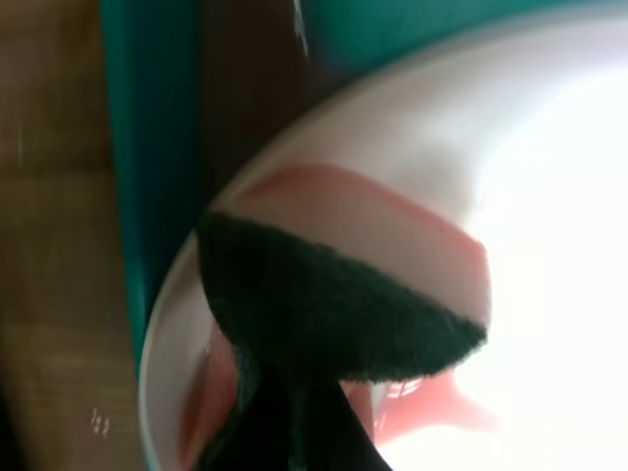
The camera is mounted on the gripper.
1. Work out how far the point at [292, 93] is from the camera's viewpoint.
Maybe 93 mm.
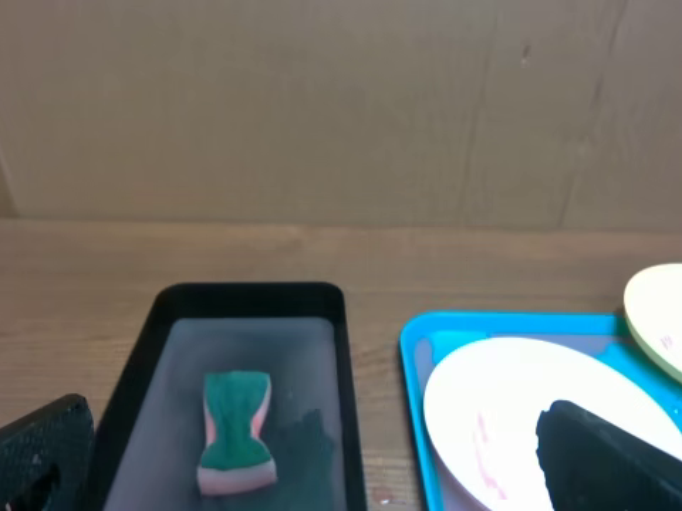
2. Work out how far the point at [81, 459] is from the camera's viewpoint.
Maybe 89 mm.
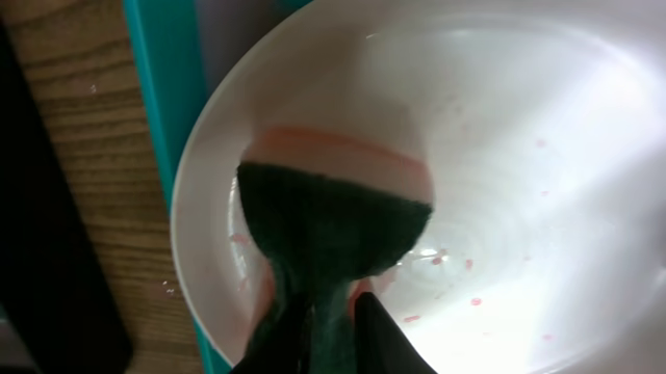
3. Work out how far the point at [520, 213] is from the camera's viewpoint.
Maybe 121 mm.
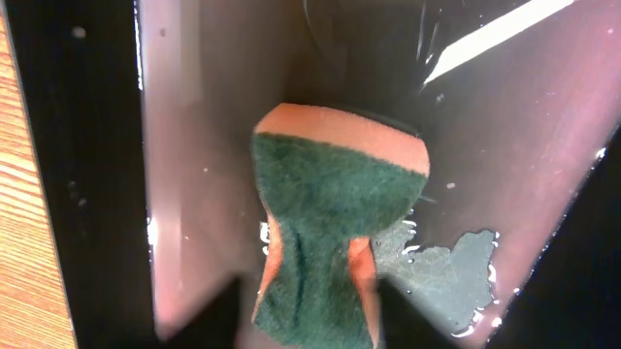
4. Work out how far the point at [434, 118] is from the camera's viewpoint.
Maybe 112 mm.
